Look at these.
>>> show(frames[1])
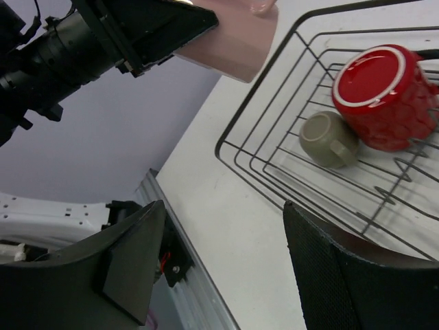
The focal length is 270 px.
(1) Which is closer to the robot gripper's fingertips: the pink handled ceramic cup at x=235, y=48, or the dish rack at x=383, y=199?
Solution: the pink handled ceramic cup
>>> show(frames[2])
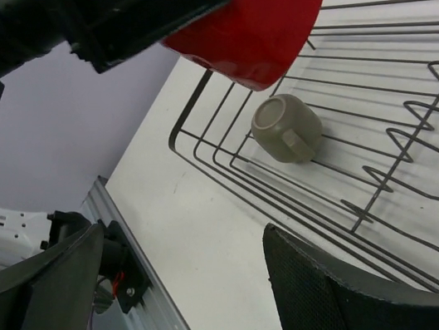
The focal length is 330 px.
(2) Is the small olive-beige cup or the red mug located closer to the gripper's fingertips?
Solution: the red mug
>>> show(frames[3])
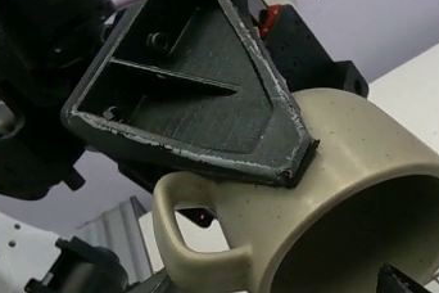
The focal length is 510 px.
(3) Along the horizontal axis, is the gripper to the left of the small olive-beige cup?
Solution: yes
